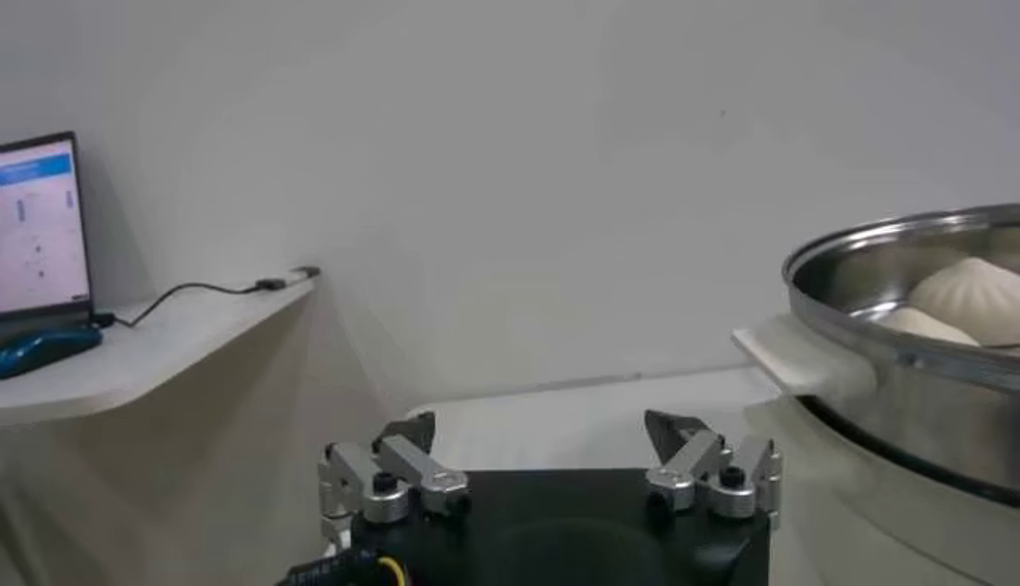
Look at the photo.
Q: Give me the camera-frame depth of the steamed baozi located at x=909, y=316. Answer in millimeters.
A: It's roughly 314 millimeters from the lens.
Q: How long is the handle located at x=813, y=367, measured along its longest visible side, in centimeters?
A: I'd put the handle located at x=813, y=367 at 8 centimeters.
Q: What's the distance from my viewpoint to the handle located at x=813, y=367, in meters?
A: 0.28 meters from the camera.
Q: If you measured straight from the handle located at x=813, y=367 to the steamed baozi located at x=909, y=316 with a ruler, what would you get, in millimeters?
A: Straight line: 89 millimeters.
